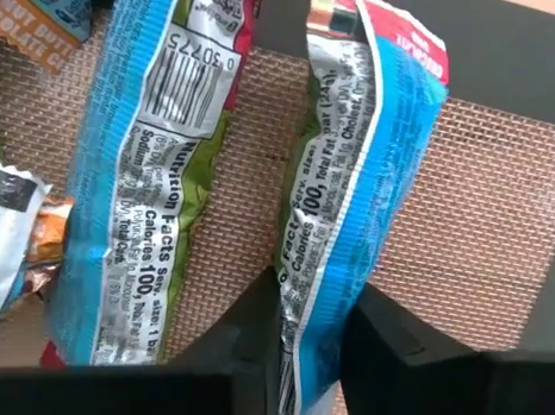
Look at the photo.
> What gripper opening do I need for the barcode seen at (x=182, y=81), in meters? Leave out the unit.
0.013
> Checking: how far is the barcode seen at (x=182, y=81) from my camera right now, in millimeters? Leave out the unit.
74
